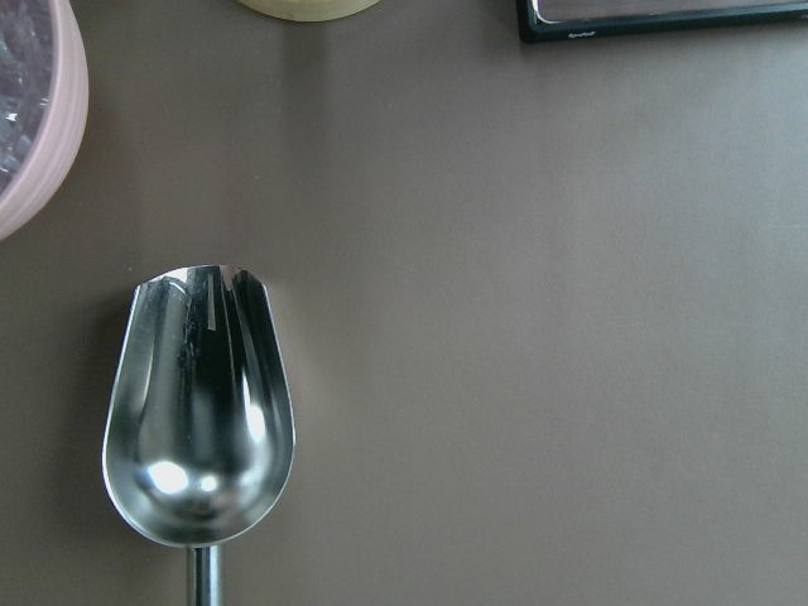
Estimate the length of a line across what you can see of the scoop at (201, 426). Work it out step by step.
True size: about 14.9 cm
Edges: (182, 546), (228, 267)
Size in pixels = sqrt((228 - 182)^2 + (546 - 267)^2) = 283 px
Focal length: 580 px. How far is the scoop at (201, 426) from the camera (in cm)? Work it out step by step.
Depth = focal length * true size / size in pixels = 580 * 14.9 / 283 = 30.5 cm
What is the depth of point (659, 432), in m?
0.357
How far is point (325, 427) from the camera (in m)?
0.343
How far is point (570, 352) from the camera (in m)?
0.352
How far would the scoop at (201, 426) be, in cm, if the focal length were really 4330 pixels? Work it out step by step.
Depth = focal length * true size / size in pixels = 4330 * 14.9 / 283 = 228.0 cm
